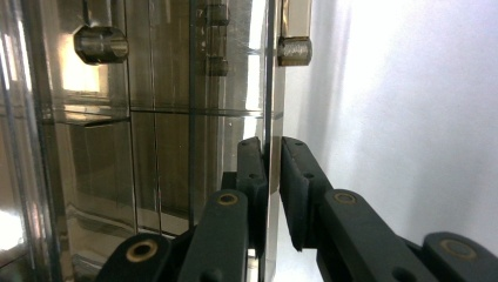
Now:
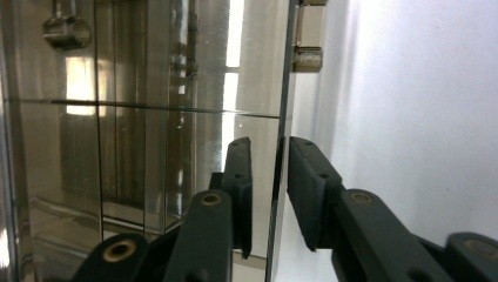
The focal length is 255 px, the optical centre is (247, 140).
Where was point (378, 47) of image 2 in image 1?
[434, 48]
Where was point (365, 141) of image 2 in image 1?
[411, 150]
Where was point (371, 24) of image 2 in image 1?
[427, 21]
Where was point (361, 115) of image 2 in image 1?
[408, 122]
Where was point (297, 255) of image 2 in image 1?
hidden
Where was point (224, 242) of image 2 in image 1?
on the gripper
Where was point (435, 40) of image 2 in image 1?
out of view
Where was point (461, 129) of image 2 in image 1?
out of view
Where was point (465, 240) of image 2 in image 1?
on the gripper
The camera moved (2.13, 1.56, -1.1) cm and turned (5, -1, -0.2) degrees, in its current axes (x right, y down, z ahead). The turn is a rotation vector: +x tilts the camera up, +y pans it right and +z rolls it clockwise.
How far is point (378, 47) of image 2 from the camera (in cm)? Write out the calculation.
Match in image 1: (434, 48)
Lens distortion: small
Without the rotation = (434, 48) rotated by (-5, 1, 0.2) degrees = (436, 72)
Disparity in x = 436 - 378 = 58 px
Pixels from centre = 436 - 247 = 189 px
Depth = (focal length * move right - pixels from centre * move ahead) / disparity = (255 * 2.13 - 189 * (-1.1)) / 58 = (543.15 - (-207.9)) / 58 = 751.05 / 58 = 12.9 cm
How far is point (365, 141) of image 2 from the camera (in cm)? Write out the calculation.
Match in image 1: (411, 150)
Lens distortion: small
Without the rotation = (411, 150) rotated by (-5, 1, 0.2) degrees = (419, 173)
Disparity in x = 419 - 365 = 54 px
Pixels from centre = 419 - 247 = 172 px
Depth = (focal length * move right - pixels from centre * move ahead) / disparity = (255 * 2.13 - 172 * (-1.1)) / 54 = (543.15 - (-189.2)) / 54 = 732.35 / 54 = 13.6 cm
